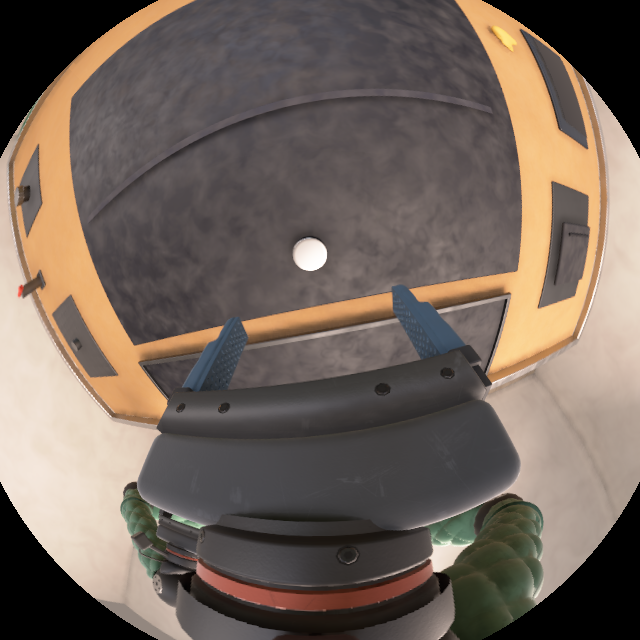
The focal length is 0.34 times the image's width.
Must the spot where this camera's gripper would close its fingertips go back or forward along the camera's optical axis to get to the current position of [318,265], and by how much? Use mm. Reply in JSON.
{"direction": "forward", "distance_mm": 170}

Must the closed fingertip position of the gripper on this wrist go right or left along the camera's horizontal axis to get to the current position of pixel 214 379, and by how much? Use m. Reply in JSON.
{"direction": "left", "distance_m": 0.054}

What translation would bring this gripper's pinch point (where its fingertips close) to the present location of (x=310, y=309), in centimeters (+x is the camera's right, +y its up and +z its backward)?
(-1.4, 1.4, -24.3)

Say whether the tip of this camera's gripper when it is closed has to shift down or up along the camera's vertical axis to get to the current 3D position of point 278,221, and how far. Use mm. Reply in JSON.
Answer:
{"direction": "up", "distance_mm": 146}

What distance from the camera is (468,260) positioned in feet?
1.095

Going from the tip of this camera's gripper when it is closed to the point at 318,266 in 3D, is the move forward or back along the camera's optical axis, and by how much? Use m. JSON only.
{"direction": "forward", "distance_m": 0.171}

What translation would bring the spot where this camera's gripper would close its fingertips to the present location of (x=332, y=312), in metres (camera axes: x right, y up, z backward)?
(0.026, 0.009, -0.247)

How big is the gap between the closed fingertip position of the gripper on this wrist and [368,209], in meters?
0.231

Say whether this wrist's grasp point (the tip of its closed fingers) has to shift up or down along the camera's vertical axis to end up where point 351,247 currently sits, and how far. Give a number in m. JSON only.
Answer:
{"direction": "up", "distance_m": 0.110}

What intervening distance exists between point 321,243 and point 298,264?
0.048 m

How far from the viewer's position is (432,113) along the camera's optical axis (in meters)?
0.199

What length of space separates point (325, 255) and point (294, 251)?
0.047 meters

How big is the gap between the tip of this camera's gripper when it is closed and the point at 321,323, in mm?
260

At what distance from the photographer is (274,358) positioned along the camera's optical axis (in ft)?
1.432

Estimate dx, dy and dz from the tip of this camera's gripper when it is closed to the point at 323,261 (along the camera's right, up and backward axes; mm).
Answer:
(9, 84, -167)

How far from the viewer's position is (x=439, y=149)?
0.234 metres

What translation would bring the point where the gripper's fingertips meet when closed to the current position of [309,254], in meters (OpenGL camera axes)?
(-0.012, 0.093, -0.161)

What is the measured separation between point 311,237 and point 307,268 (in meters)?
0.049

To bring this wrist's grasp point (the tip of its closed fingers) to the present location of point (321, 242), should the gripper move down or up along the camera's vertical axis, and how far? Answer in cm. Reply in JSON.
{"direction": "up", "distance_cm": 10.9}

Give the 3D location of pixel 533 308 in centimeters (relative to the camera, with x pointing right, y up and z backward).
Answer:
(60.8, 3.3, -40.0)
